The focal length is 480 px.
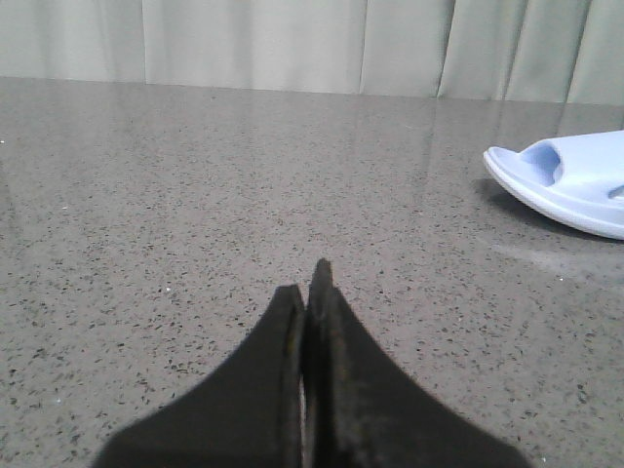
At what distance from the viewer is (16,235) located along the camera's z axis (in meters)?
0.30

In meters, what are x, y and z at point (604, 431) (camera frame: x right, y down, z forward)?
(0.113, 0.085, 0.186)

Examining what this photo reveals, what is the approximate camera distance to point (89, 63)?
2.266ft

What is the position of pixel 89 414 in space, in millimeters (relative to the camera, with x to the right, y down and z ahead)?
(-85, 77, 183)

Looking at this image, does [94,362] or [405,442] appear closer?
[405,442]

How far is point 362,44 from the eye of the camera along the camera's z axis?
0.67 metres

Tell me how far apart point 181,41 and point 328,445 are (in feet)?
2.28

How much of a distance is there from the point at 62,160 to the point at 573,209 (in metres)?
0.41

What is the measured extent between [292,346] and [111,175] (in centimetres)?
34.8

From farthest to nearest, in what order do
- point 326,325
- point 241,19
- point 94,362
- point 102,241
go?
point 241,19 → point 102,241 → point 94,362 → point 326,325

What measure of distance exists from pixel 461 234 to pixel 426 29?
1.421 ft

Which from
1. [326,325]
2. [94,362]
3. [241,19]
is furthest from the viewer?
[241,19]

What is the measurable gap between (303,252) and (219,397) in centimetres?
22.9

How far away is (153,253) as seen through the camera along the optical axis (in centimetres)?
28.8

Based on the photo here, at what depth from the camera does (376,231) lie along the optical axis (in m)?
0.33

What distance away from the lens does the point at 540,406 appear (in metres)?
0.20

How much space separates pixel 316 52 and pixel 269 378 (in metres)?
0.66

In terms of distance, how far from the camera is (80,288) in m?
0.26

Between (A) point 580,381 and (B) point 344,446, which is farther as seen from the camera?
(A) point 580,381

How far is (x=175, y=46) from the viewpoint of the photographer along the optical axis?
0.68m

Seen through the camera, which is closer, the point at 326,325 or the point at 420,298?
the point at 326,325

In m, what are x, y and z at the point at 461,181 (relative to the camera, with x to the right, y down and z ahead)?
(0.128, -0.026, 0.413)

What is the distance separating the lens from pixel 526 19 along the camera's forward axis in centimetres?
66.3
